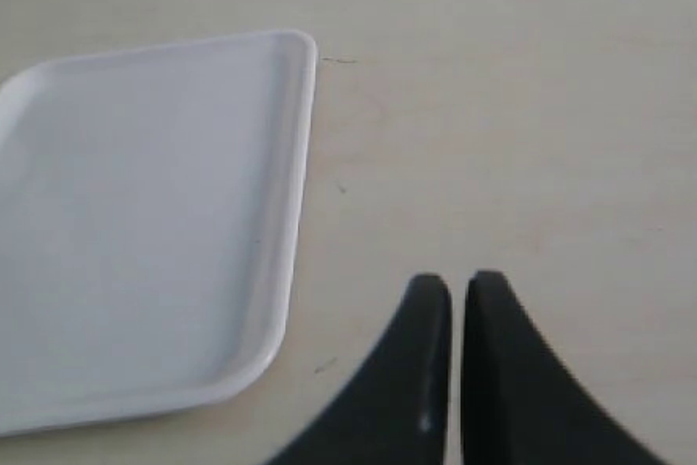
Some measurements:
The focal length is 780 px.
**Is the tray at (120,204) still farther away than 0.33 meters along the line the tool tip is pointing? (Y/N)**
N

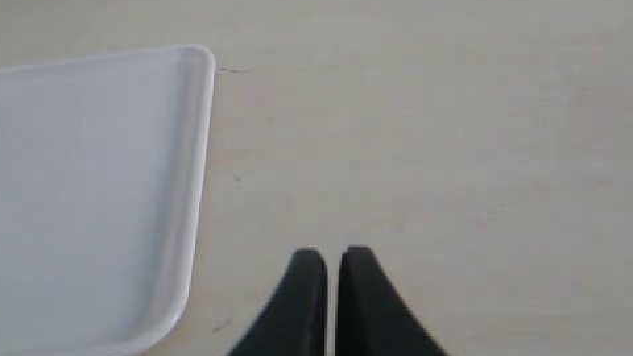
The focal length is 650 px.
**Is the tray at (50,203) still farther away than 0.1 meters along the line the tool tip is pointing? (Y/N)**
Y

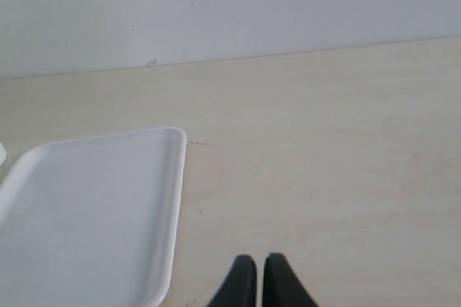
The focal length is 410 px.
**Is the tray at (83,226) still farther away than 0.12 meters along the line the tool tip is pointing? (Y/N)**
Y

